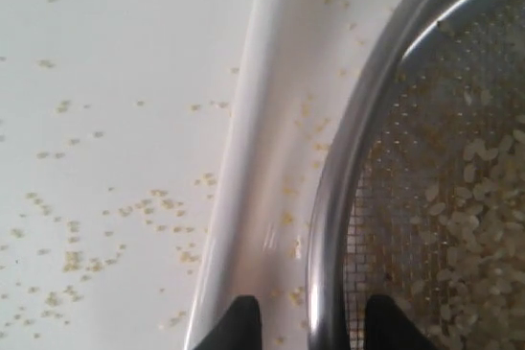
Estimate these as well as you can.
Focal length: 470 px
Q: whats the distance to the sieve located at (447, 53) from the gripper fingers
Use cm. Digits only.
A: 8
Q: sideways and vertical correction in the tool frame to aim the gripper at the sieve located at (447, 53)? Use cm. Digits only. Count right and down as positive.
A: [4, -6]
